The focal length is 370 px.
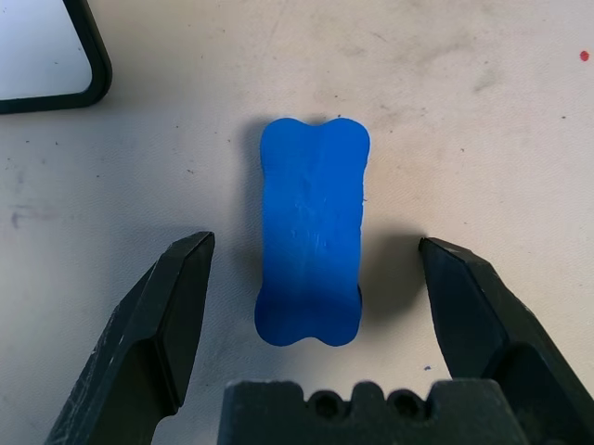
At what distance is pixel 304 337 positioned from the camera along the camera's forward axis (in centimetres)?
10.5

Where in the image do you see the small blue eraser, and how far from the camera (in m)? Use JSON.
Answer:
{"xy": [312, 246], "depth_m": 0.105}

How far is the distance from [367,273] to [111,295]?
8.6 cm

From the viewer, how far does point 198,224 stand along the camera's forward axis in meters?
0.12

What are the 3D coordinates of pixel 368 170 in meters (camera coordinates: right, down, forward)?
(0.024, -0.017, 0.117)

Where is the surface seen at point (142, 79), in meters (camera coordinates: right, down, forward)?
(-0.051, -0.048, 0.123)

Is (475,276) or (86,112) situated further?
(86,112)

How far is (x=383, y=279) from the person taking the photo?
117 millimetres

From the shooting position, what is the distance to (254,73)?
0.12 metres

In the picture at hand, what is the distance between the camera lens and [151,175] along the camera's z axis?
0.12m

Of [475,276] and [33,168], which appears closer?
[475,276]

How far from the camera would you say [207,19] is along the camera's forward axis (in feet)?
0.40

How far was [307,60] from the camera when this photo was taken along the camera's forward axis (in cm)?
11.8

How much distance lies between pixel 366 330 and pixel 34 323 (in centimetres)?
11.3

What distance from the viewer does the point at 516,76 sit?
4.42 inches
